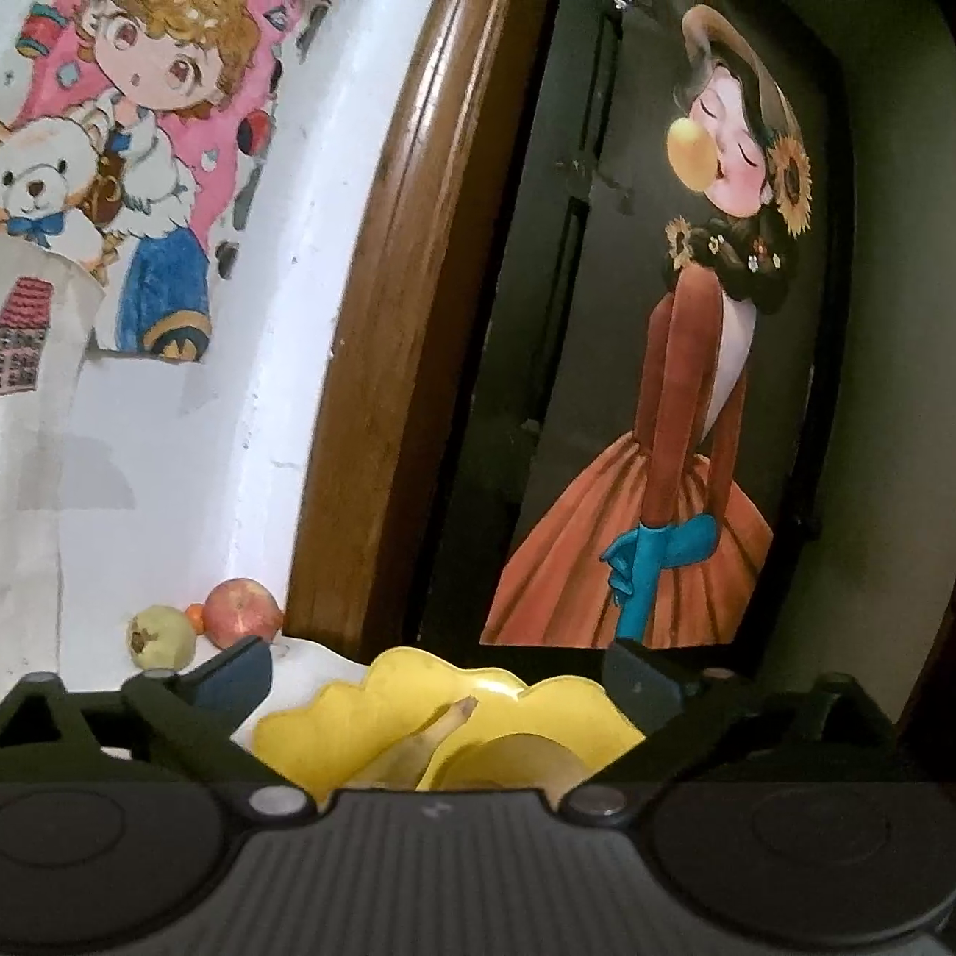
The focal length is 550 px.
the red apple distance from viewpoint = 413mm.
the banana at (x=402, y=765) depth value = 255mm.
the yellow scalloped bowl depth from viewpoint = 225mm.
